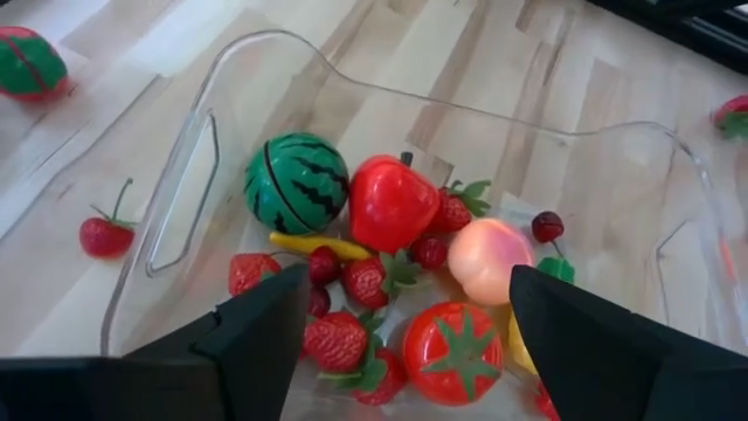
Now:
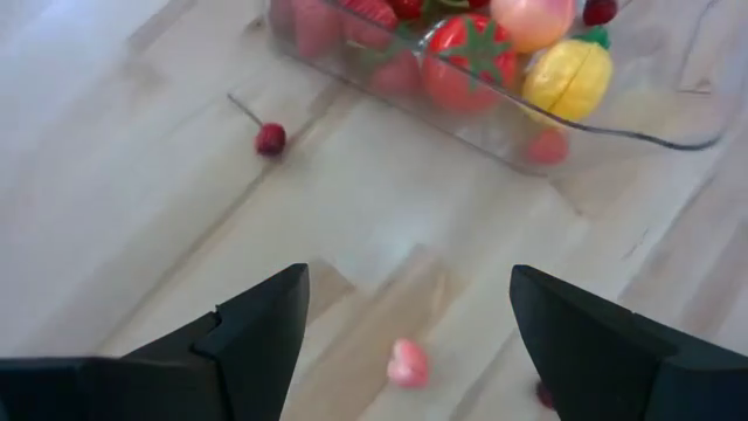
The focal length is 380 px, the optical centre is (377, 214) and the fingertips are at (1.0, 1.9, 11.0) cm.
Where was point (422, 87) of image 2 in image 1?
[409, 385]
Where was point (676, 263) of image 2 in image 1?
out of view
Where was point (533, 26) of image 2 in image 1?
[502, 291]
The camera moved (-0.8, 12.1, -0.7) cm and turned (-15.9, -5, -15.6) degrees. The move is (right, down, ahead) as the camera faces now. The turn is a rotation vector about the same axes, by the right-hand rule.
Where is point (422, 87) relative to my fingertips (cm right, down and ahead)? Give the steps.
In image 1: (409, 385)
Lens distortion: small
Corrected for the turn = (409, 385) rotated by (15.9, 5, 15.6) degrees = (408, 278)
Disparity in y = 278 - 87 = 191 px
Pixels from centre = 278 - 214 = 64 px
Depth = (focal length · move down - pixels from centre · move ahead) / disparity = (380 · 12.1 - 64 · (-0.7)) / 191 = (4598 - (-44.8)) / 191 = 4642.8 / 191 = 24.3 cm
Right of the camera = (x - centre x) · depth / focal length = (422 - 377) · 24.3 / 380 = 2.9 cm
Down from the camera = (y - centre y) · depth / focal length = (87 - 214) · 24.3 / 380 = -8.1 cm
From the fingertips = (right, down, depth) - fingertips = (2.9, -8.1, 24.3) - (1.0, 1.9, 11.0) = (1.9, -10.0, 13.3) cm
Between the fingers? no
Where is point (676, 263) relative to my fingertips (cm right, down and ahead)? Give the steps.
In image 1: out of view, so can't triangulate
Depth by eye ≈ 27.1 cm
Right of the camera ≈ 21.7 cm
Down from the camera ≈ 3.6 cm
From the fingertips = (right, down, depth) - fingertips = (21.7, 3.6, 27.1) - (1.0, 1.9, 11.0) = (20.7, 1.7, 16.1) cm
Between the fingers? no
